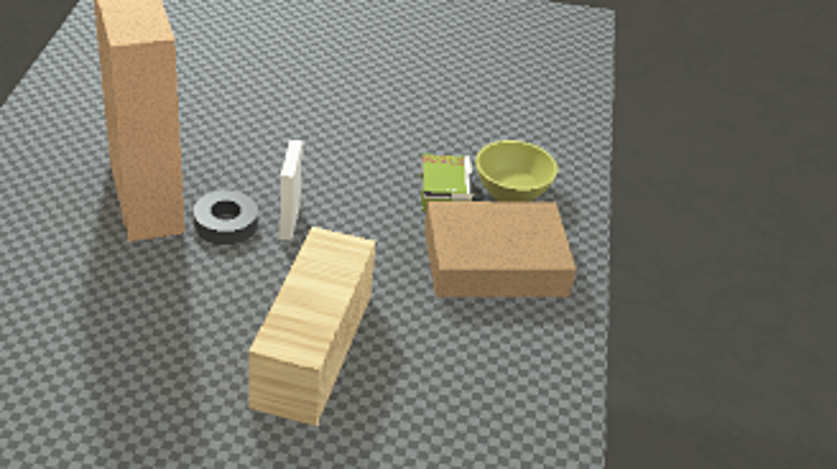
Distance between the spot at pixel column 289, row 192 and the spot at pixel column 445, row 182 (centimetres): 17.9
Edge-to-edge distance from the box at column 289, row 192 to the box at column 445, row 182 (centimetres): 12.7
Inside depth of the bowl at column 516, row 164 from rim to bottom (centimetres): 2.8
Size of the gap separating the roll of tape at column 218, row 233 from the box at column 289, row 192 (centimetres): 2.5
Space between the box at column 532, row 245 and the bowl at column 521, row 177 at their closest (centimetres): 2.0
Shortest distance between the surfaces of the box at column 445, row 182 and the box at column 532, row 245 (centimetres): 2.3
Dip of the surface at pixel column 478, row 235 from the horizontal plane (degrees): 0
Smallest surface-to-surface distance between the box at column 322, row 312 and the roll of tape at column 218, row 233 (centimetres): 8.8
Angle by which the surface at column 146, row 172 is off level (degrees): 90
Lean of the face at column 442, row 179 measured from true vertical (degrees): 88
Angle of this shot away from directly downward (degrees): 50
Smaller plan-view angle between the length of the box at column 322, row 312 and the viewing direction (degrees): 9
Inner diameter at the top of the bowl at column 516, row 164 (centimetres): 8.0
